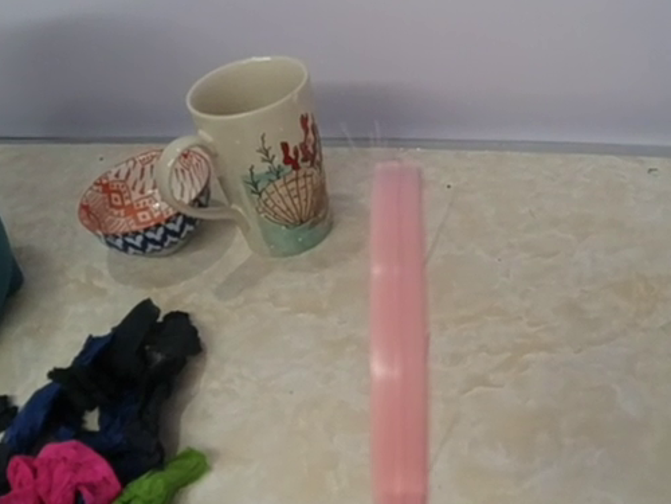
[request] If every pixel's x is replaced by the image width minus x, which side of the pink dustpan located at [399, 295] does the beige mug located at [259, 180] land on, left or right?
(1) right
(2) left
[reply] (1)
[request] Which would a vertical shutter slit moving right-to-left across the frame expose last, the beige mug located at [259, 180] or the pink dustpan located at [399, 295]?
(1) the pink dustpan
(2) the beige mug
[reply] (2)
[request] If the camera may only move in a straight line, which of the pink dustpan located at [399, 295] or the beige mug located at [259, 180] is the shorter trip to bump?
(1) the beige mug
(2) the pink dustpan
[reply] (2)
